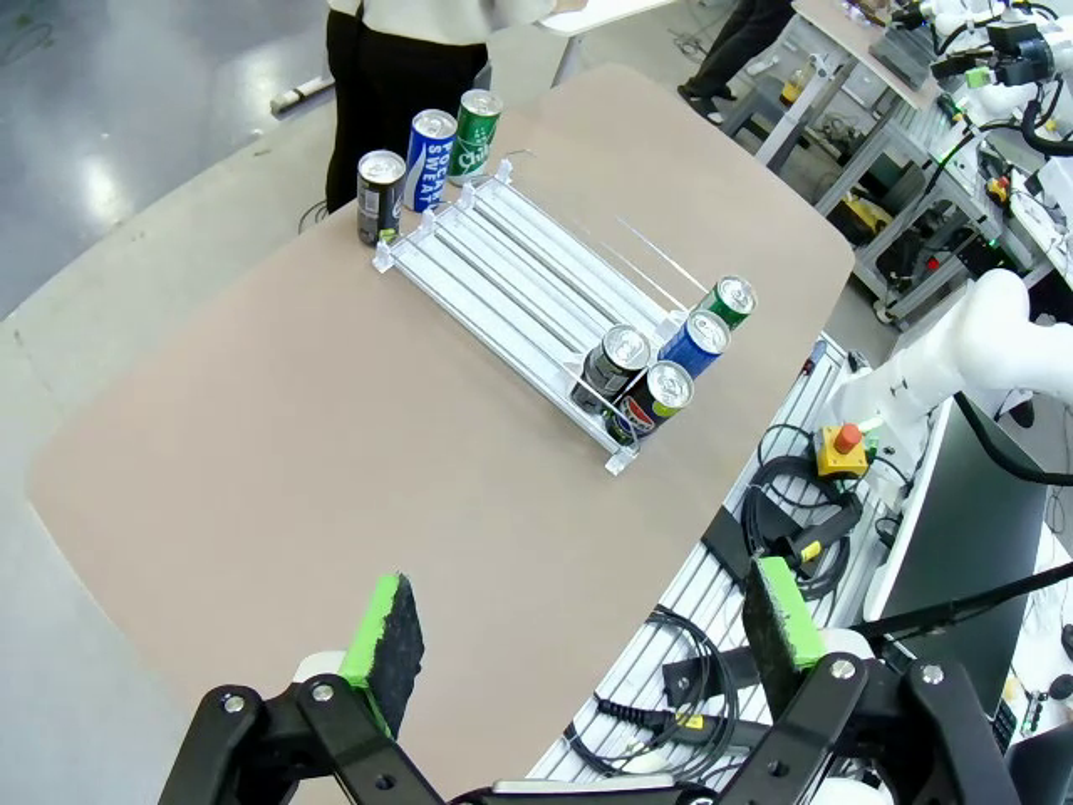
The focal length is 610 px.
**Question:** If the photo were cut vertically halfway between the black can at (616, 359) and the blue can at (433, 126), would the black can at (616, 359) be on the right or left piece? Return JSON.
**Answer:** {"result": "right"}

**Question:** In which direction, leftward or rightward from the camera, would a sideways sweep of the blue can at (433, 126) bring it into contact with the black can at (616, 359)? Return JSON.
**Answer:** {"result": "rightward"}

**Question:** If this image were a map with north pointing up, which of the black can at (616, 359) or the green can at (478, 113) would lie further north? Return JSON.
**Answer:** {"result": "the green can"}

